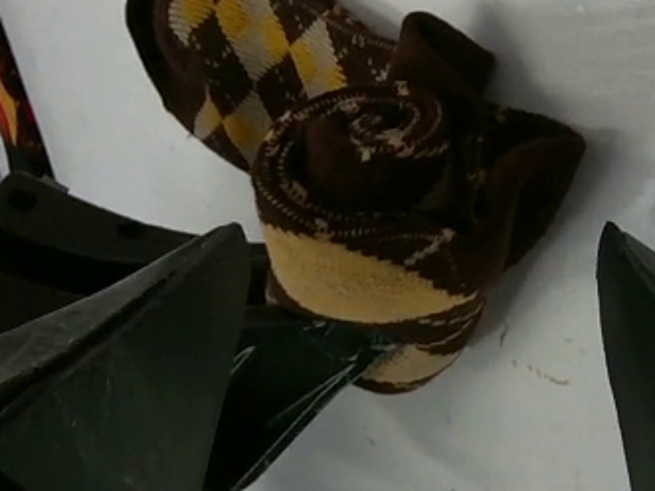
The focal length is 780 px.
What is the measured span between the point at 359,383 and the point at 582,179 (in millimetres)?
90

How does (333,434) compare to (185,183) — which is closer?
(333,434)

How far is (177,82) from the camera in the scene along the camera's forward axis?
10.22 inches

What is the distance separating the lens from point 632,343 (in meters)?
0.12

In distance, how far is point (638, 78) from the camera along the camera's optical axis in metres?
0.14

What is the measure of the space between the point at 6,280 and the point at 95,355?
13.6 centimetres

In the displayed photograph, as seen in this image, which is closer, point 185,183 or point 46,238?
point 46,238

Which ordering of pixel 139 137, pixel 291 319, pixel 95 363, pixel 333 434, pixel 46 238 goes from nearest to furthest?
pixel 95 363 → pixel 291 319 → pixel 46 238 → pixel 333 434 → pixel 139 137

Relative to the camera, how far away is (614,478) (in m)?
0.19

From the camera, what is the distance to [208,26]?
0.23 meters

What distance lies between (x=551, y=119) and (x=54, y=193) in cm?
14.9

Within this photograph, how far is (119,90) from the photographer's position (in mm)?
387

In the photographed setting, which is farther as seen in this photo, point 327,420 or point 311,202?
point 327,420

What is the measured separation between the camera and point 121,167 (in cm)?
42.7

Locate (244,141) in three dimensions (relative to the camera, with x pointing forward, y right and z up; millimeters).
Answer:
(252, -26, 33)

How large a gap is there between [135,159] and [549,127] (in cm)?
28.4

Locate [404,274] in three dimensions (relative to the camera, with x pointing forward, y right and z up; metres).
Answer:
(0.157, 0.016, -0.006)

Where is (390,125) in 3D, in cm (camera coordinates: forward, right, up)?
(15.7, 1.3, 2.4)

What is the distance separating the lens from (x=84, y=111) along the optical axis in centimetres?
44.7

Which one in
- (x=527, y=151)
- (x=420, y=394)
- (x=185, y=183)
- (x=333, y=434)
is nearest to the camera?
(x=527, y=151)

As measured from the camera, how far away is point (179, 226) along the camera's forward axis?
1.265 ft

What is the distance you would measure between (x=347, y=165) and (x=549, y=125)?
0.04m

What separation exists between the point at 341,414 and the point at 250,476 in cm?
8.7
